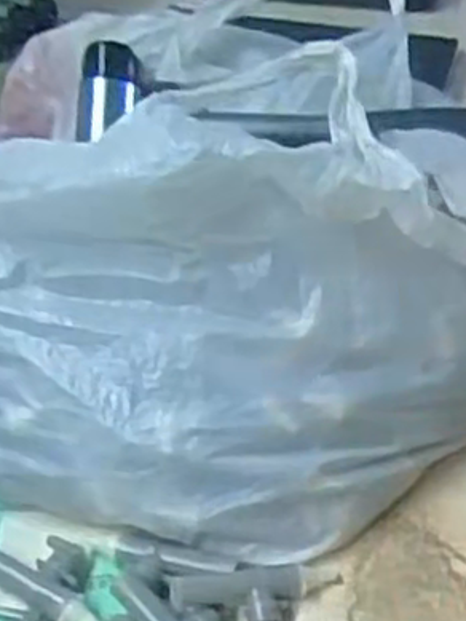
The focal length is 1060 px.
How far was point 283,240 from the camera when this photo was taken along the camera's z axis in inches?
12.22

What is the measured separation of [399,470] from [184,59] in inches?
7.38

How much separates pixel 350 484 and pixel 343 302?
0.056 metres

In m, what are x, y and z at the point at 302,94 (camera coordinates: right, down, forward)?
(0.027, -0.081, 0.403)

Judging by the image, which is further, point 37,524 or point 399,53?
point 399,53

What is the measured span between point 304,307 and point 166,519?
7.5cm

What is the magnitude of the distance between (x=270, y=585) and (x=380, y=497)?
1.82 inches

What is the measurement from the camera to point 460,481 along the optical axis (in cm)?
33.9

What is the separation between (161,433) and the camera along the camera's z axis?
1.018 ft

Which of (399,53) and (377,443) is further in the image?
(399,53)

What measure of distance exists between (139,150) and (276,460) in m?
0.097

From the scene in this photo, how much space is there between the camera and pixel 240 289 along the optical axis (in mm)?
315

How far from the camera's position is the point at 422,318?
1.039ft

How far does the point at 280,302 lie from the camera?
314 mm

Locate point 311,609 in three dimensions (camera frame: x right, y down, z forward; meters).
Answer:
(0.023, 0.088, 0.307)

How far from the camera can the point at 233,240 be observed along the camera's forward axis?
0.310m

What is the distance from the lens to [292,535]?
317 millimetres

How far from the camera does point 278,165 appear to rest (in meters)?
0.285

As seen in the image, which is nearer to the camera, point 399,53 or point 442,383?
point 442,383

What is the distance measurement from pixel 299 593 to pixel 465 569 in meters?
0.053

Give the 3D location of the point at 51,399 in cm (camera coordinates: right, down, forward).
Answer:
(-5.3, 2.7, 31.8)
